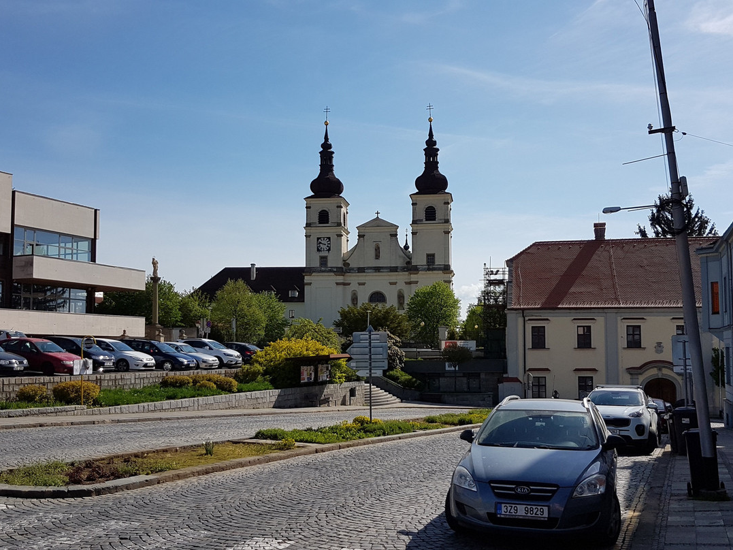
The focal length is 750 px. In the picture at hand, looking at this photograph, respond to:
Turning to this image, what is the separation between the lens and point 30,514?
9.11 m

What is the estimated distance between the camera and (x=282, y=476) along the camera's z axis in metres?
12.4

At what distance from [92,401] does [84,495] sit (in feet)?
50.4

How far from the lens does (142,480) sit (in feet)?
36.1

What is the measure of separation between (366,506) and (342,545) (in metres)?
2.14

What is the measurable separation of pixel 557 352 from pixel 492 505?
144 ft

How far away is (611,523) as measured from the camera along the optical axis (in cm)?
787

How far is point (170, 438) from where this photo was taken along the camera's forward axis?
697 inches

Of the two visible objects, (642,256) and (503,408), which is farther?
(642,256)

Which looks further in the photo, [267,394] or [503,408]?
[267,394]

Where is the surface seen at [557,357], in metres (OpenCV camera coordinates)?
(12.74, 5.47, 49.79)

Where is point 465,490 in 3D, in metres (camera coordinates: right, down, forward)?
(1.05, 2.29, 7.93)

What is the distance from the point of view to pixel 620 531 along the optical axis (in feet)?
28.5

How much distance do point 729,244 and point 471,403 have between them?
81.6 ft

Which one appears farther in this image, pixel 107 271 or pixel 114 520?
pixel 107 271

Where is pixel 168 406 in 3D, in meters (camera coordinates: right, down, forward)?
(-7.00, 4.63, 26.42)

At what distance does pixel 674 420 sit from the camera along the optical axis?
1678 centimetres

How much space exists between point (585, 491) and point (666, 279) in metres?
47.6

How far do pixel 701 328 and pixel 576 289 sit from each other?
432 inches

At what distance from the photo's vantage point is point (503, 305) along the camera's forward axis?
6147cm

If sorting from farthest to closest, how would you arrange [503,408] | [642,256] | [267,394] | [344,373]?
[642,256] > [344,373] > [267,394] > [503,408]

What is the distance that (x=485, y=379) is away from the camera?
55.7 meters

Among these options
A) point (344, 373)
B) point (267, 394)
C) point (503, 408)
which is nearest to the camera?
point (503, 408)
